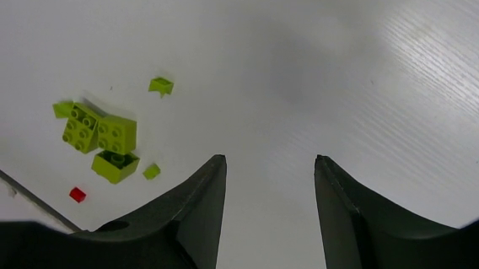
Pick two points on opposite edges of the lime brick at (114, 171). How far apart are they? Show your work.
Physical size ≈ 3.0 cm
Edges: (113, 183), (116, 154)
Apparent size = sqrt((116 - 113)^2 + (183 - 154)^2) = 29 px
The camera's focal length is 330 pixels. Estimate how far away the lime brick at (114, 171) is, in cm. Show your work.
Depth = focal length * physical size / apparent size = 330 * 3.0 / 29 = 34.1 cm
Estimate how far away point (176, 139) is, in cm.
33.6
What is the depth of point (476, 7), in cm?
24.1
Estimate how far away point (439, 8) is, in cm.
24.8
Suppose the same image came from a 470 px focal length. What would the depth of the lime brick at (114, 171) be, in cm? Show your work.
Depth = focal length * physical size / apparent size = 470 * 3.0 / 29 = 48.6 cm
